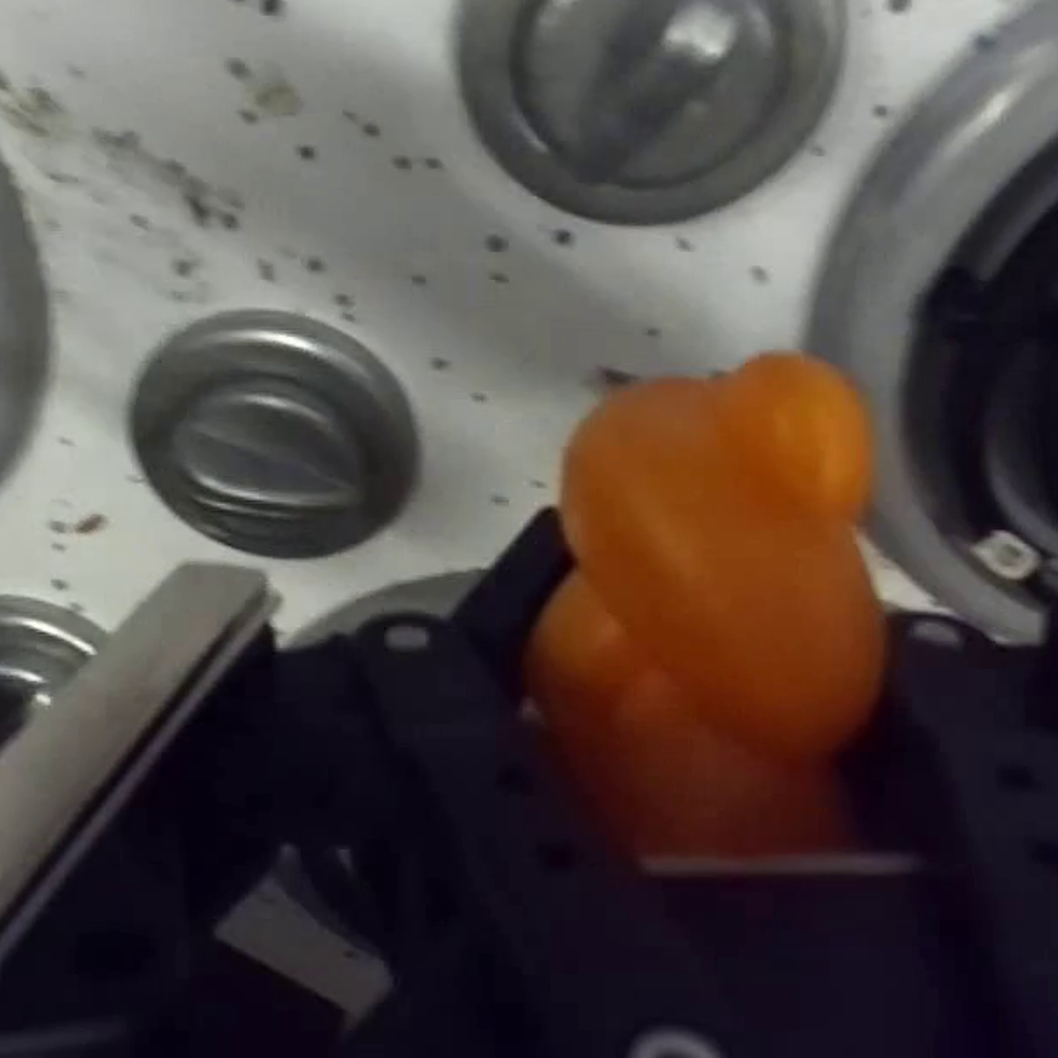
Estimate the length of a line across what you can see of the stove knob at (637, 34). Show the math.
Physical span: about 5.3 cm
Endpoints: (461, 34), (843, 34)
Apparent span = 843 - 461 = 382 px
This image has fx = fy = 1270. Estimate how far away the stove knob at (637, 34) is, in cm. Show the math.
Depth = focal length * physical span / apparent span = 1270 * 5.3 / 382 = 17.6 cm
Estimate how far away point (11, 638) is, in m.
0.271
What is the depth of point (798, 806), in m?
0.113
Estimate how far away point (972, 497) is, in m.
0.205
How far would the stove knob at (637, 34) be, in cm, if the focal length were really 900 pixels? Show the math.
Depth = focal length * physical span / apparent span = 900 * 5.3 / 382 = 12.5 cm
